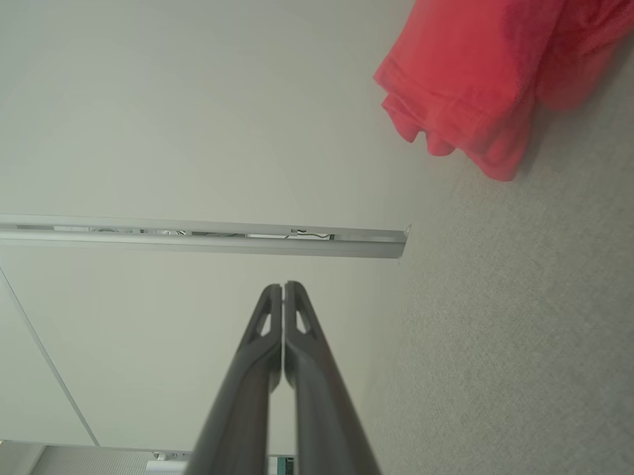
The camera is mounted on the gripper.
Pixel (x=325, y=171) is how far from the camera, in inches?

26.5 in

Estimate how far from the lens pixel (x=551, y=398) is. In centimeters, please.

17.3 cm

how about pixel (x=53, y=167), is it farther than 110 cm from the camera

No

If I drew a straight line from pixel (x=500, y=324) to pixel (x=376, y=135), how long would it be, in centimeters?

49.3 cm

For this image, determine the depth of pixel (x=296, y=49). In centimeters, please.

57.2 cm

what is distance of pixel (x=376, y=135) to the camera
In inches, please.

25.4 in

